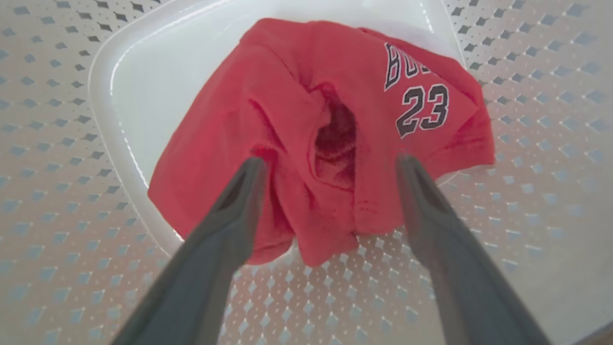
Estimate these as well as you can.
A straight line from pixel [196, 3] to the cream oval plastic basket @ [40, 80] would be 4.2 inches long.
Looking through the camera, the cream oval plastic basket @ [40, 80] is about 7.6 inches away.
In the real scene, pixel [23, 309] and the bright red fabric clothes @ [285, 95] are separated by 5.8 inches, point to point.
